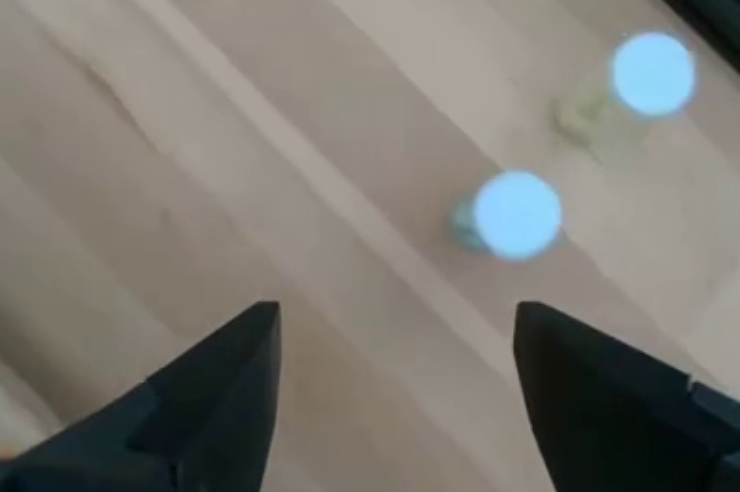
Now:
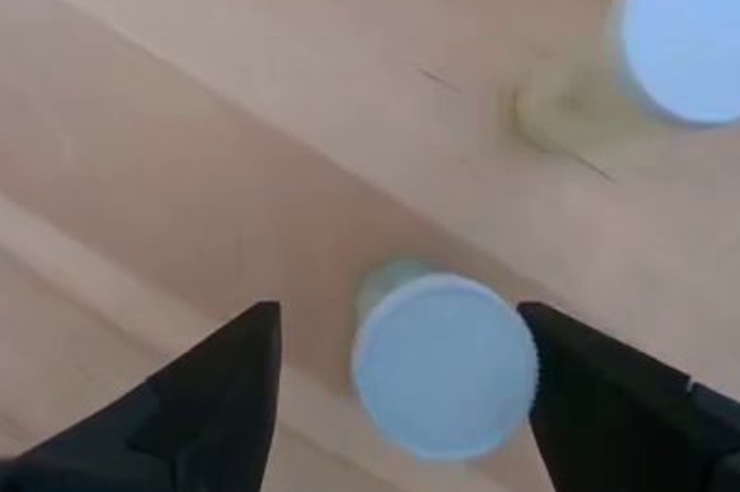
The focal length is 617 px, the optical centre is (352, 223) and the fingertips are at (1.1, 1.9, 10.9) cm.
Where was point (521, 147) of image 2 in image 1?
[560, 139]
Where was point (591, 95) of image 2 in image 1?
[599, 113]
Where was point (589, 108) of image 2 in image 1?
[599, 114]
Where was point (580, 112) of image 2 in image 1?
[594, 118]
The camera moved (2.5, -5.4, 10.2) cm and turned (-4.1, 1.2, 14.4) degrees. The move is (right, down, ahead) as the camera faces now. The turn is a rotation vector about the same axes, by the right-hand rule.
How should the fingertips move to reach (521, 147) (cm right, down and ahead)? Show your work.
In image 1: (560, 139)
Lens distortion: small
Without the rotation = (560, 139) rotated by (4.1, -1.2, -14.4) degrees = (516, 46)
Shift in y = 46 − 147 = -101 px
Pixels from centre = 46 − 223 = -177 px
Depth = (focal length × move down − pixels from centre × move ahead) / shift = (617 × (-5.4) − (-177) × 10.2) / (-101) = (-3331.8 − (-1805.4)) / (-101) = -1526.4 / (-101) = 15.1 cm
Right of the camera = (x − centre x) × depth / focal length = (521 − 352) × 15.1 / 617 = 4.1 cm
Down from the camera = (y − centre y) × depth / focal length = (147 − 223) × 15.1 / 617 = -1.9 cm
From the fingertips = (right, down, depth) − fingertips = (4.1, -1.9, 15.1) − (1.1, 1.9, 10.9) = (3.0, -3.8, 4.2) cm
Between the fingers? no
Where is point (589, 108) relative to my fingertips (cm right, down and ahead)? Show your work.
In image 1: (599, 114)
Lens distortion: small
Without the rotation = (599, 114) rotated by (4.1, -1.2, -14.4) degrees = (548, 12)
Shift in y = 12 − 108 = -96 px
Pixels from centre = 12 − 223 = -211 px
Depth = (focal length × move down − pixels from centre × move ahead) / shift = (617 × (-5.4) − (-211) × 10.2) / (-96) = (-3331.8 − (-2152.2)) / (-96) = -1179.6 / (-96) = 12.3 cm
Right of the camera = (x − centre x) × depth / focal length = (589 − 352) × 12.3 / 617 = 4.7 cm
Down from the camera = (y − centre y) × depth / focal length = (108 − 223) × 12.3 / 617 = -2.3 cm
From the fingertips = (right, down, depth) − fingertips = (4.7, -2.3, 12.3) − (1.1, 1.9, 10.9) = (3.6, -4.2, 1.4) cm
Between the fingers? no
